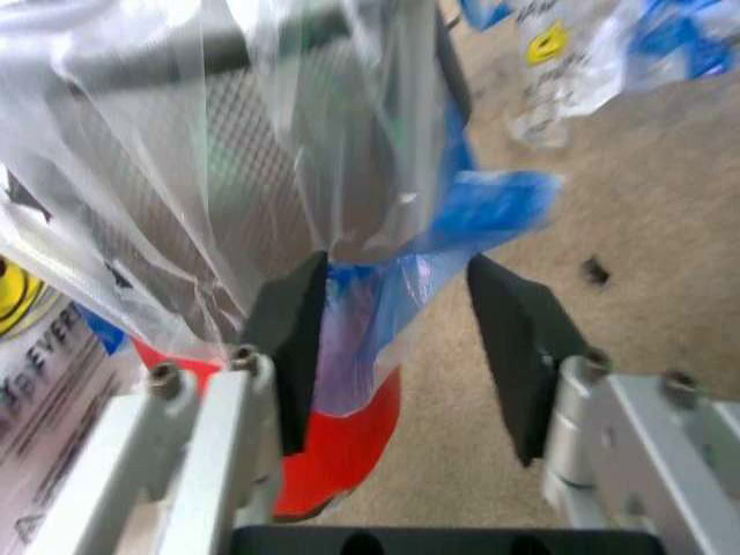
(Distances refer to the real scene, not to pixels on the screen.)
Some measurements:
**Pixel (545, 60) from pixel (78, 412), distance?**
73 cm

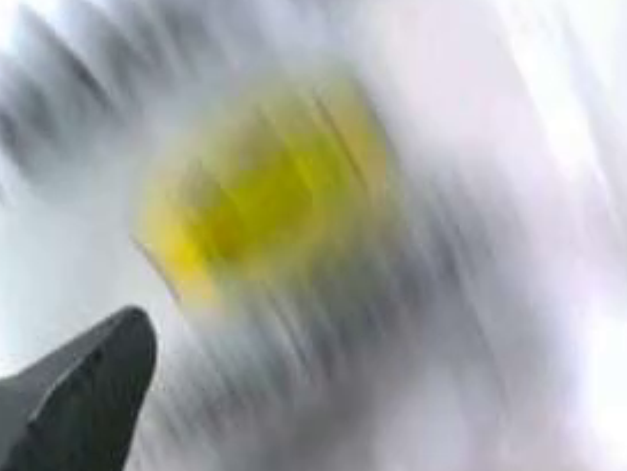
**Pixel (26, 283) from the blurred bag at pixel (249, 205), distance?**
12 cm

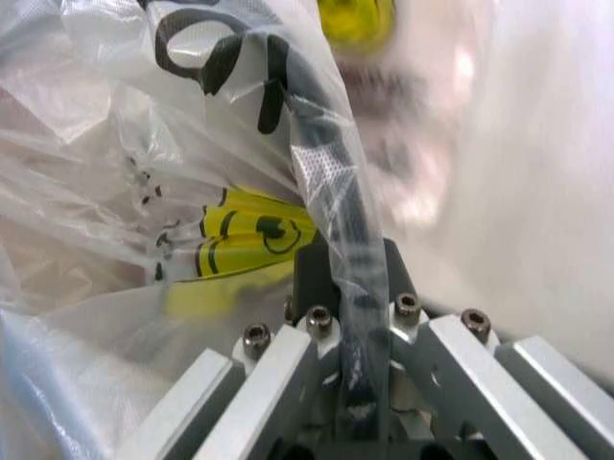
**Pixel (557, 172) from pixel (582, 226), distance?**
7 cm

